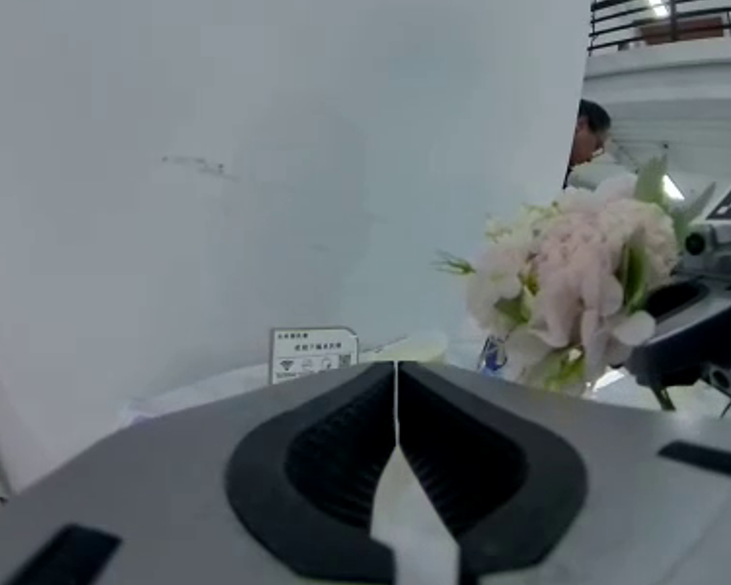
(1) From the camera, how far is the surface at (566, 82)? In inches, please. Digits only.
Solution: 20.7
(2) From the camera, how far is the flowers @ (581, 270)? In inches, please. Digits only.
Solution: 4.2
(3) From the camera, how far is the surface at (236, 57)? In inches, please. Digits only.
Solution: 12.3
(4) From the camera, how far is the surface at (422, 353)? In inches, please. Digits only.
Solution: 21.2
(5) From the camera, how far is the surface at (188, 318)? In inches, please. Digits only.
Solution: 17.5
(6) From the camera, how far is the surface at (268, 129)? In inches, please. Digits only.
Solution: 14.7
